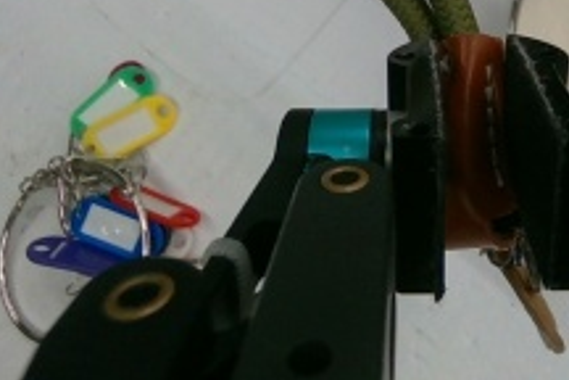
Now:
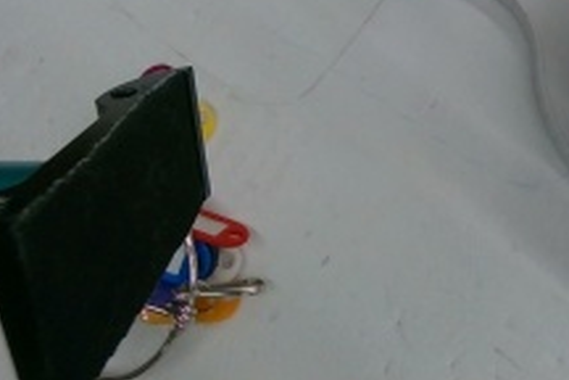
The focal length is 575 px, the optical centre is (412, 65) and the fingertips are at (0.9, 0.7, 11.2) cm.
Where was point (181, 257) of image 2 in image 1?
[136, 236]
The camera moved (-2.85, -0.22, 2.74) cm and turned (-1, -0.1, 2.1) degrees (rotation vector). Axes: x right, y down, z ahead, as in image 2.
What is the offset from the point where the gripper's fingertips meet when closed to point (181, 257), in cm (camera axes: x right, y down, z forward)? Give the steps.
Same point in image 1: (136, 236)
Lens distortion: small
Corrected for the turn = (136, 236) rotated by (1, 0.1, -2.1) degrees = (145, 235)
Shift in x = 145 - 181 = -36 px
Pixels from centre = 145 - 412 = -267 px
Depth = (focal length · move right - pixels from centre · move ahead) / shift = (575 · (-2.85) - (-267) · 2.74) / (-36) = (-1638.75 - (-731.58)) / (-36) = -907.17 / (-36) = 25.2 cm
Right of the camera = (x - centre x) · depth / focal length = (181 - 412) · 25.2 / 575 = -10.1 cm
Down from the camera = (y - centre y) · depth / focal length = (257 - 65) · 25.2 / 575 = 8.4 cm
Offset = (right, down, depth) - fingertips = (-10.1, 8.4, 25.2) - (0.9, 0.7, 11.2) = (-11.0, 7.7, 14.0) cm
Would the fingertips close on that exact spot? no
